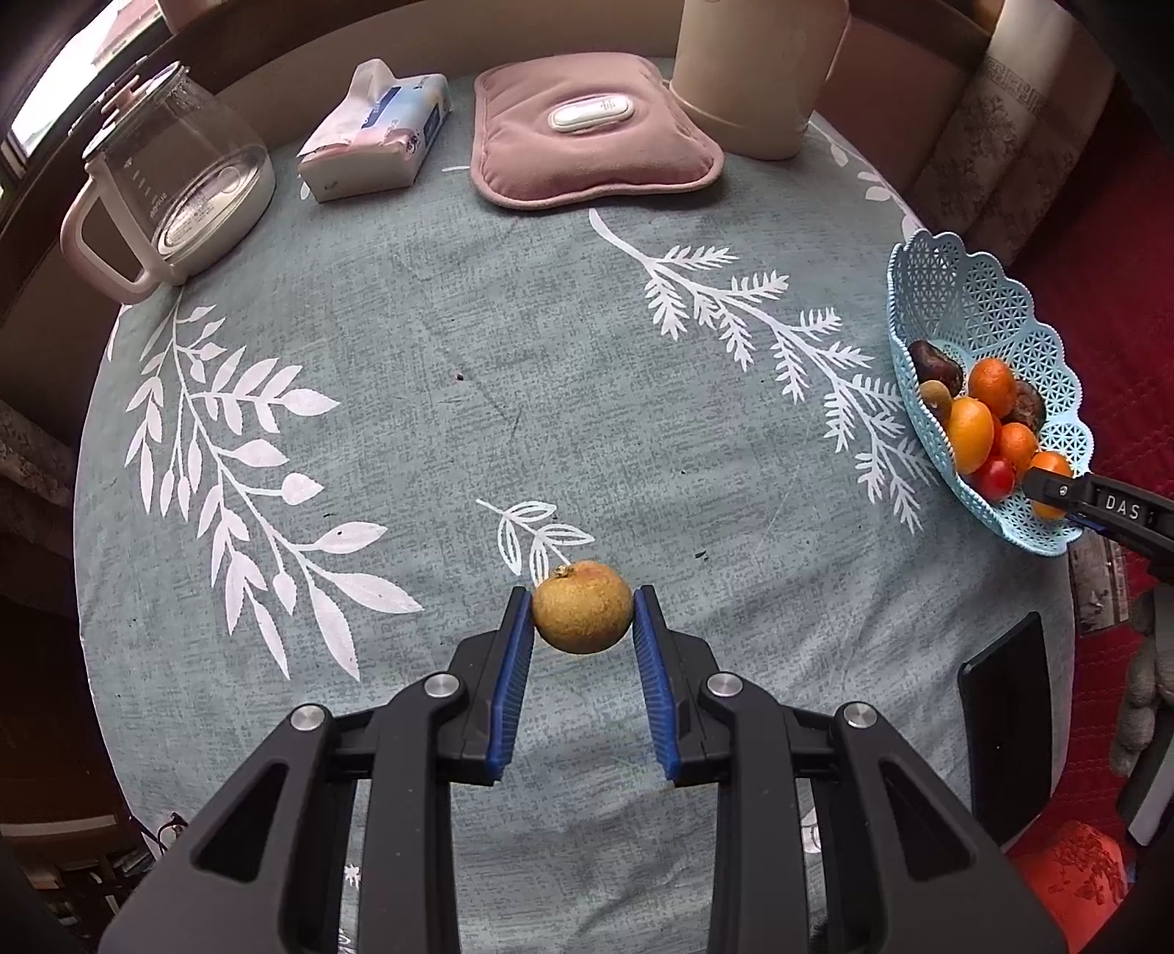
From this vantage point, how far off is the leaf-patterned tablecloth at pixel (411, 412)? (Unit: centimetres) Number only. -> 21.9
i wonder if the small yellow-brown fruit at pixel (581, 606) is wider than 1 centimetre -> yes
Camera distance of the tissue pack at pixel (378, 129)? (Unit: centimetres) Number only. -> 22.5
